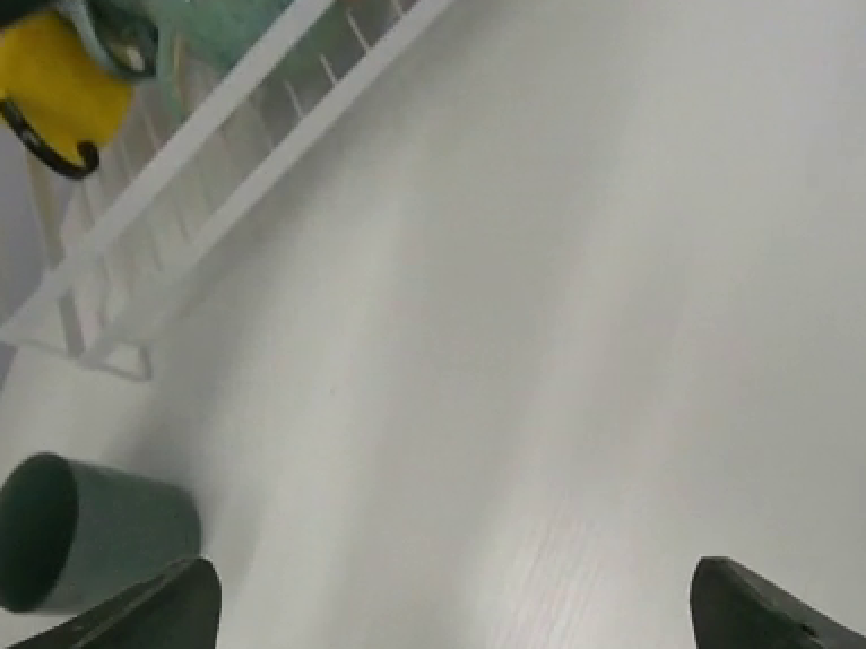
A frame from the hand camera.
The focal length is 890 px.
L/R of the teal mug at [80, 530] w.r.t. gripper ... Left.
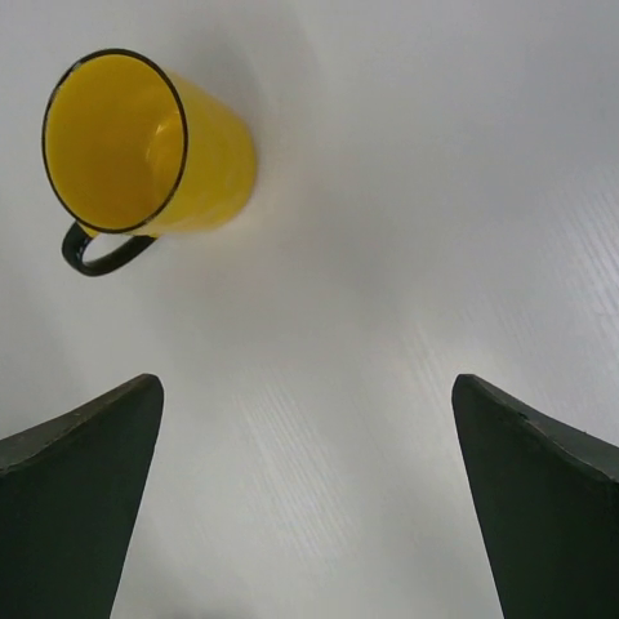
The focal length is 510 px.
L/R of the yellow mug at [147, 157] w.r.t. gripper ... Left.
